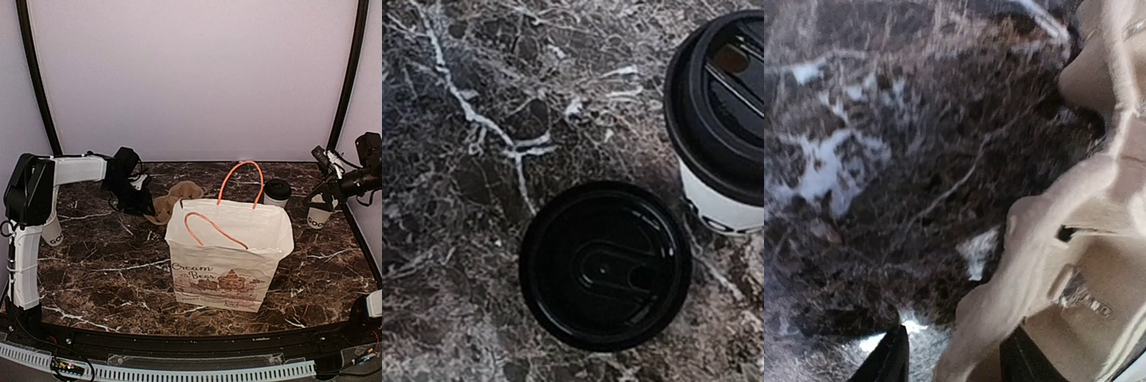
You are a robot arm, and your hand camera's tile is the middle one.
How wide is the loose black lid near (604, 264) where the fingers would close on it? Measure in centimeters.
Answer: approx. 9 centimeters
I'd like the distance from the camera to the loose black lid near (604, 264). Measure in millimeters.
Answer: approx. 281 millimeters
